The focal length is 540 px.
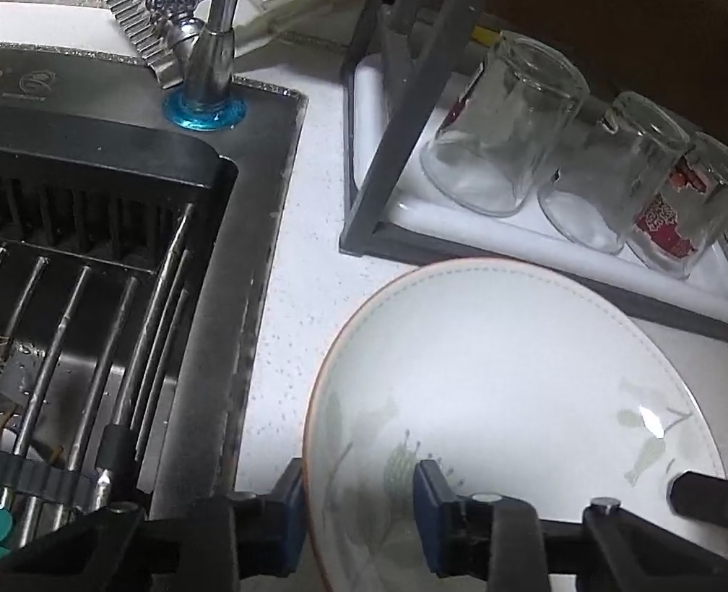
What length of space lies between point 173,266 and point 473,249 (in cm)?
13.8

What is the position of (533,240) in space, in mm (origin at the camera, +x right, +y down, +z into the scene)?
(84, -29, 262)

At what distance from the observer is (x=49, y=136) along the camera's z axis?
0.23 m

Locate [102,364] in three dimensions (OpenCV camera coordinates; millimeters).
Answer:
(-132, 32, 250)

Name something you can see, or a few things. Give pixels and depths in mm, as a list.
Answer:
- dark sink (77, 342): 264 mm
- plate (510, 400): 214 mm

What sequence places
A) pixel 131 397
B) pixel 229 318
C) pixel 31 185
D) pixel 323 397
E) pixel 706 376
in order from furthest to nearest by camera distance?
pixel 706 376 → pixel 31 185 → pixel 229 318 → pixel 131 397 → pixel 323 397

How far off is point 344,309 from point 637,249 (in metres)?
0.21

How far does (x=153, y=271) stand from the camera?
290mm

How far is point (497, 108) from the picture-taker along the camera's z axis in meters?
0.27

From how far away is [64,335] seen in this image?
26.0 cm

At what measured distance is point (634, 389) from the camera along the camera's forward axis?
0.720ft

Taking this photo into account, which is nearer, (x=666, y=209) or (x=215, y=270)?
(x=215, y=270)

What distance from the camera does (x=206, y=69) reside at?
255mm

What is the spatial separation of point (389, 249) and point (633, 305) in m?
0.15

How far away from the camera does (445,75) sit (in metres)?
0.17

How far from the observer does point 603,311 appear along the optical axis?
0.732ft

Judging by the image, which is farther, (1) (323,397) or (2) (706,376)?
(2) (706,376)

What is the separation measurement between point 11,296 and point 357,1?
277 millimetres
